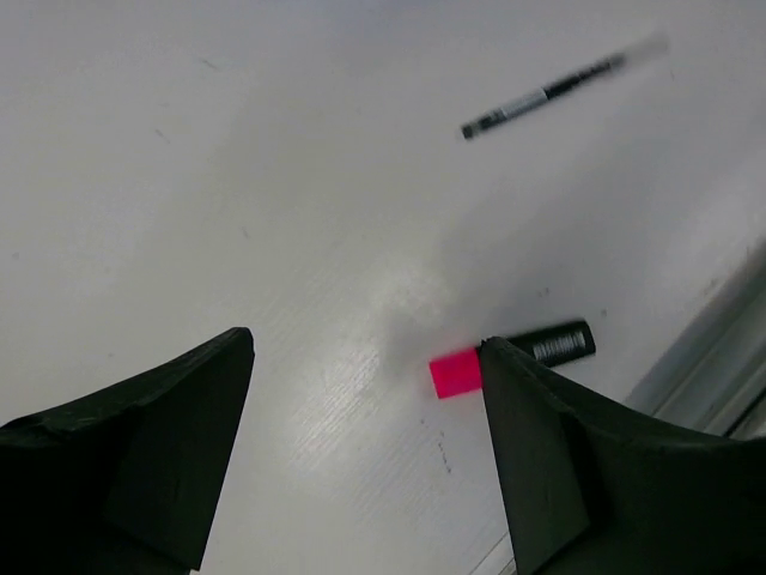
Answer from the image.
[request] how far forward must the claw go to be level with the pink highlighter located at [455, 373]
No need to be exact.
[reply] 7 cm
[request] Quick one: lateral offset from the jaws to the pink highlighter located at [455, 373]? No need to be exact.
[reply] 5 cm to the right
